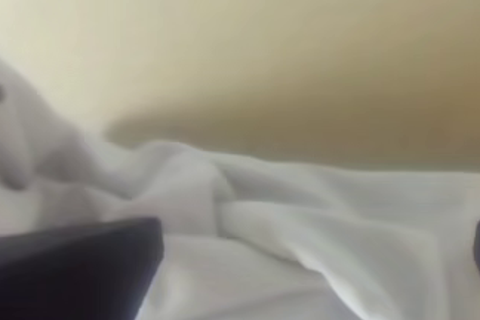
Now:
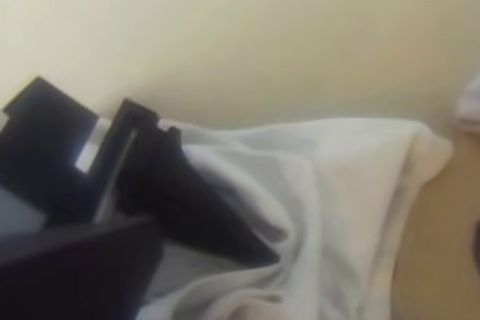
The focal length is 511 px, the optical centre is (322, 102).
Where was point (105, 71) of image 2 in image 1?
[183, 74]
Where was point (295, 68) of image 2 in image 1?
[419, 91]
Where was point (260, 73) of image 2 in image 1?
[374, 93]
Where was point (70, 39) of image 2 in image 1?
[140, 28]
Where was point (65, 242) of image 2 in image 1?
on the gripper
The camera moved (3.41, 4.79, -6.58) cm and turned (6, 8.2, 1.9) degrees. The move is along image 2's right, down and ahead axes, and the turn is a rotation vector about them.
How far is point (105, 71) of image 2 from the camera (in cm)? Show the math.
Match in image 1: (183, 74)
Lens distortion: too large to triangulate
Estimated depth ≈ 41.5 cm
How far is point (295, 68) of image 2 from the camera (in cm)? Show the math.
Match in image 1: (419, 91)
Lens distortion: small
Without the rotation = (419, 91) rotated by (-6, -8.2, -1.9) degrees = (345, 142)
Parallax in y = 142 - 68 = 74 px
Pixels from centre = 142 - 102 = 40 px
Depth = (focal length * move down - pixels from centre * move ahead) / parallax = (511 * 4.79 - 40 * (-6.58)) / 74 = (2447.69 - (-263.2)) / 74 = 2710.89 / 74 = 36.6 cm
